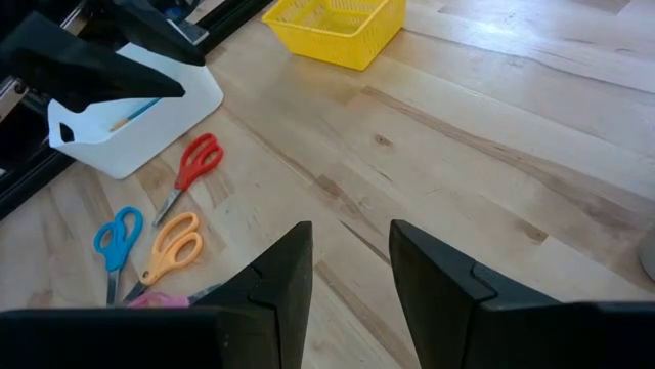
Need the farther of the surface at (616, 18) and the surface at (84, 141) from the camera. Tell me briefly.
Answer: The farther one is the surface at (84, 141).
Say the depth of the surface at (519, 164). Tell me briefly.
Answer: Approximately 26 cm.
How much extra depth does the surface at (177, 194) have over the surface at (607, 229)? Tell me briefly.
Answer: The surface at (177, 194) is 16 cm farther back.
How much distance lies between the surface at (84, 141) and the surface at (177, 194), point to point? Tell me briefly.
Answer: Somewhere around 12 cm.
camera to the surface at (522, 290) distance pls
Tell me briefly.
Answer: Approximately 6 cm.
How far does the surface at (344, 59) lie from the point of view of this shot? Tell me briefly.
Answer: Approximately 38 cm.
